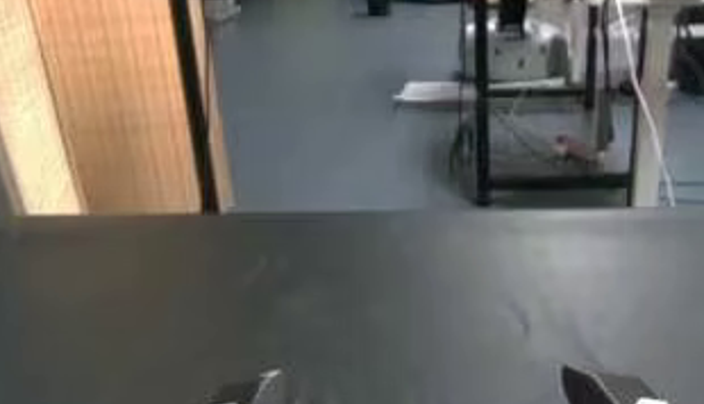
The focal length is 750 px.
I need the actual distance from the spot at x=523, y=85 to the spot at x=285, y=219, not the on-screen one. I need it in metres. 3.00
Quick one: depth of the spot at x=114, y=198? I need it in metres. 2.09
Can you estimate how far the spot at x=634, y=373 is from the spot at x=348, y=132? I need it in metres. 2.87
